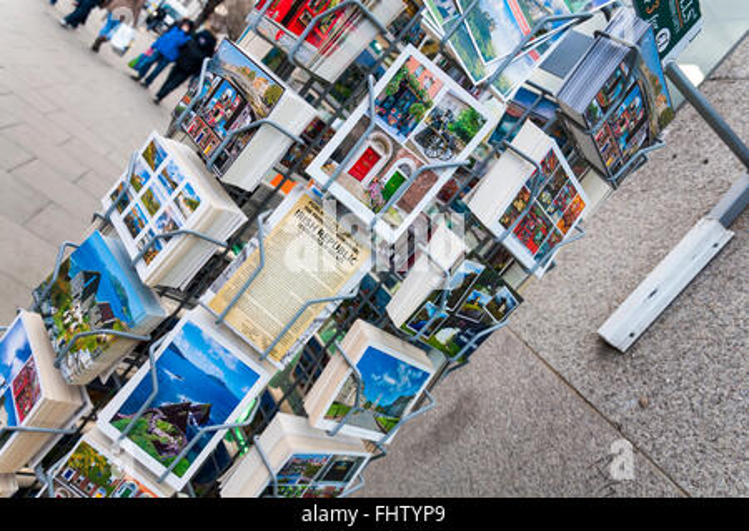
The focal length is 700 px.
how long is the thing, the postcard located at (403, 143)
(Unit: cm) Format: JSON
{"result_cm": 13.6}
how far away is the postcard located at (403, 143) from the camera in this shot
(Unit: cm) Format: JSON
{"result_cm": 58.4}
Grasp planning: width of the postcard located at (403, 143), in cm? Format: JSON
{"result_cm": 9.5}
Tell me how wide the metal rack arm located at (253, 273) is. (Unit: cm) Format: JSON
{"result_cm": 0.4}
Please tell me the depth of the metal rack arm located at (253, 273) as seen from the camera. (Unit: cm) Format: JSON
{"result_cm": 59.2}
How far would I have to move to get from the metal rack arm located at (253, 273) to the postcard located at (403, 143) in a straight line, in cm? Format: JSON
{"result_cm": 16.6}
